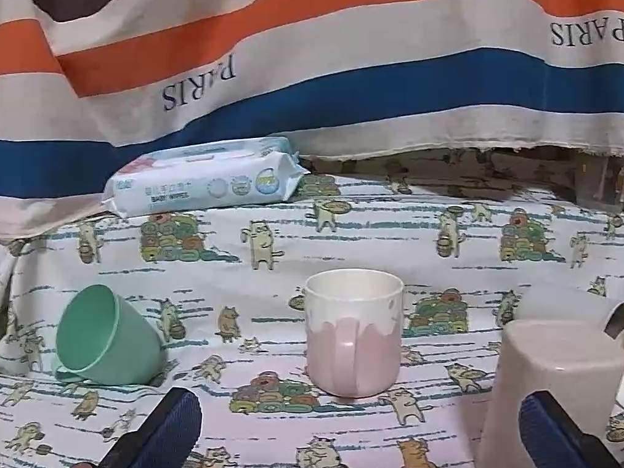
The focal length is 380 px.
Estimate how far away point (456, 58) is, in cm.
34.7
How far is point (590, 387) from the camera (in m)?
0.15
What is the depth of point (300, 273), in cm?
37.8
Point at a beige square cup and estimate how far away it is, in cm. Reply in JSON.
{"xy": [556, 369], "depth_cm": 15.6}
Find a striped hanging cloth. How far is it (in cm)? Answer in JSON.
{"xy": [297, 24], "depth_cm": 35.3}
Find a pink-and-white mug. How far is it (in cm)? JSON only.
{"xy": [352, 342], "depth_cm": 28.1}
